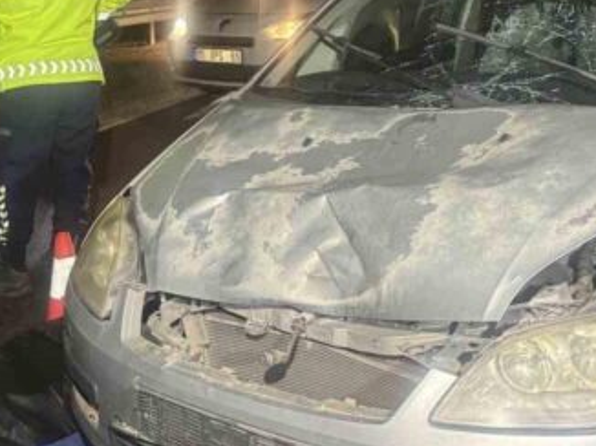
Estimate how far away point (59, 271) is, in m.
3.898
